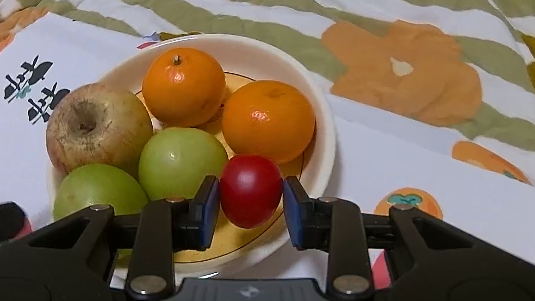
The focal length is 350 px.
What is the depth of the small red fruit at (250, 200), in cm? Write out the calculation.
Physical size: about 3.1 cm
Edge pixels: (250, 155), (250, 228)
Apparent size = 228 - 155 = 73 px
Distance = focal length * physical size / apparent size = 350 * 3.1 / 73 = 14.9 cm
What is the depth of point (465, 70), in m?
0.472
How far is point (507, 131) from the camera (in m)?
0.399
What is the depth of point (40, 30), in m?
0.405
